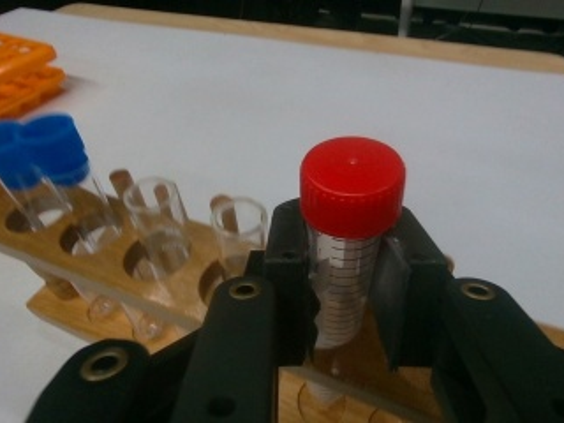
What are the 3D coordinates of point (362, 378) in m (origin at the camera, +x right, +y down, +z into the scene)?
(0.018, 0.038, 0.086)

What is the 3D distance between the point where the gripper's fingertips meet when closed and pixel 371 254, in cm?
2.9

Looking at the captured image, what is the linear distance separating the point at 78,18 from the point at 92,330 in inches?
22.11

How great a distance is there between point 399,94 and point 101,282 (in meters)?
0.314

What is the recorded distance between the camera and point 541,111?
1.026 feet

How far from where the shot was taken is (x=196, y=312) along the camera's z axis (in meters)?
0.107

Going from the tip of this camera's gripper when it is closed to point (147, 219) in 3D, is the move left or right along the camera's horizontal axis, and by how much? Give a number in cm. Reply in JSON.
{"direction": "left", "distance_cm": 5.4}

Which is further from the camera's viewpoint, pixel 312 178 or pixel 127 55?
pixel 127 55

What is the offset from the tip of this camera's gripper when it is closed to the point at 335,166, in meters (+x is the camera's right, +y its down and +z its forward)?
(-0.003, -0.016, -0.033)

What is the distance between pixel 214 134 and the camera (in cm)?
33.3

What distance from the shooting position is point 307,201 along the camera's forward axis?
7.9 centimetres

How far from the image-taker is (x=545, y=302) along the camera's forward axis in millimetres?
194

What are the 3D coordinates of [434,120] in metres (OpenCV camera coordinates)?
(0.129, -0.077, 0.318)

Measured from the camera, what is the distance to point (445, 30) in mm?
1868

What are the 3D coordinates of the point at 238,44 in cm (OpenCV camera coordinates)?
(-5.2, -20.2, 46.5)

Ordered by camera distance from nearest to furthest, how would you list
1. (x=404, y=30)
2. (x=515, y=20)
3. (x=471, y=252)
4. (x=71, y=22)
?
(x=471, y=252), (x=71, y=22), (x=404, y=30), (x=515, y=20)

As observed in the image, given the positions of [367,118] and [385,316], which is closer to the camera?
[385,316]

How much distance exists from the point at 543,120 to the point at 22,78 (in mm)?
472

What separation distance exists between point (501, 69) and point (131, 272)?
0.396 m

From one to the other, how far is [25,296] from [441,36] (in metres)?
2.061

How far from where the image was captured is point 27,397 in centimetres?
18.9

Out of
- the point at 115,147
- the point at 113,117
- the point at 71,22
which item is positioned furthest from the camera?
the point at 71,22

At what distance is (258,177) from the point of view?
0.288 metres

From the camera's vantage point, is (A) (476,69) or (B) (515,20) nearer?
(A) (476,69)

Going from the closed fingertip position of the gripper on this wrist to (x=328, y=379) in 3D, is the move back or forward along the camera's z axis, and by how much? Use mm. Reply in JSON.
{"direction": "back", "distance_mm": 23}

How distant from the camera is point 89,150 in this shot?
33.4cm

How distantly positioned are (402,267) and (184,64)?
0.428m
